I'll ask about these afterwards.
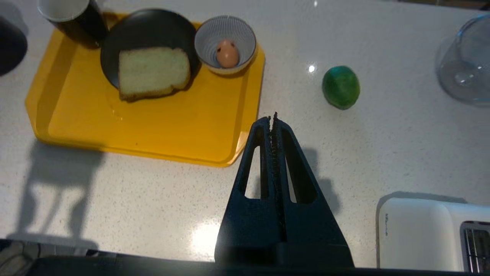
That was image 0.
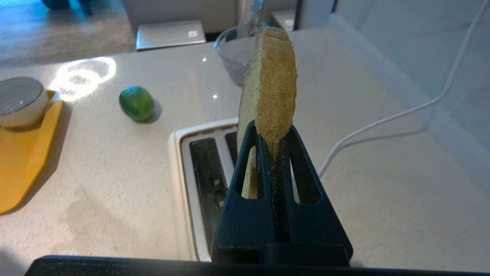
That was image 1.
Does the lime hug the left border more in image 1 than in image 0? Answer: yes
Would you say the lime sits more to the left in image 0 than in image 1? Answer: no
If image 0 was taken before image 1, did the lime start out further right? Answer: yes
